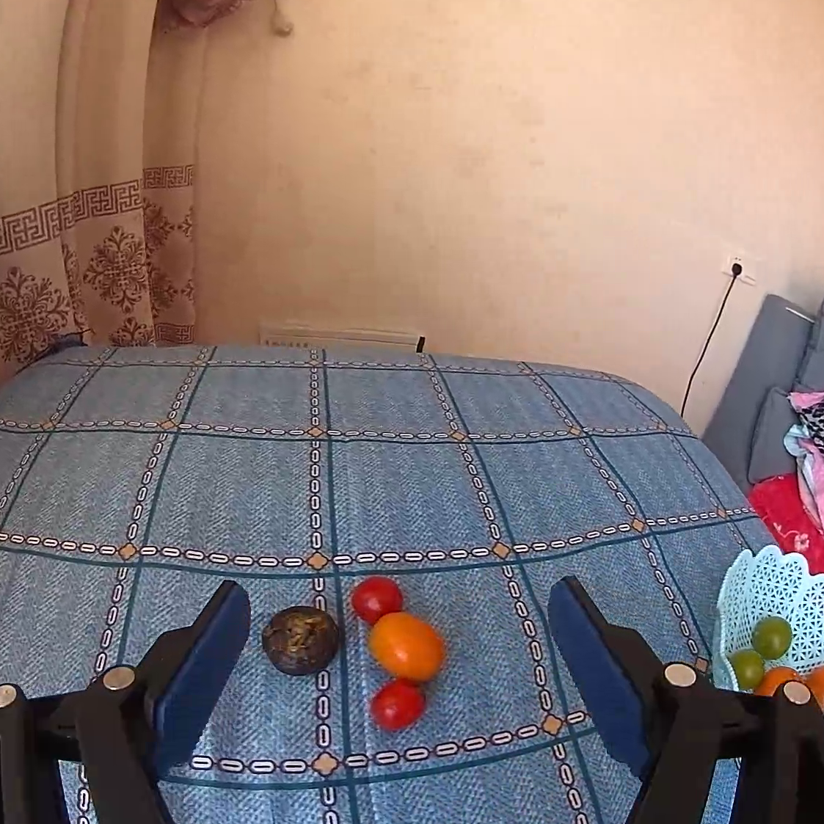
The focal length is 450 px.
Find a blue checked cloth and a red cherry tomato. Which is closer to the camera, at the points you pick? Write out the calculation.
Blue checked cloth: pixel (95, 500), depth: about 27.2 cm
Red cherry tomato: pixel (376, 596), depth: about 24.5 cm
Compare the depths: 24.5 < 27.2
Closer: red cherry tomato
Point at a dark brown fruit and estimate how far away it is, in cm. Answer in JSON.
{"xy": [299, 639], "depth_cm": 21.5}
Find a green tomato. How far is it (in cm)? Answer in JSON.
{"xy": [768, 636], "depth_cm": 22.9}
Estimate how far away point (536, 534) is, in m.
0.324
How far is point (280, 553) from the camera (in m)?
0.280
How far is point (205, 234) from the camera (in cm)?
89.7
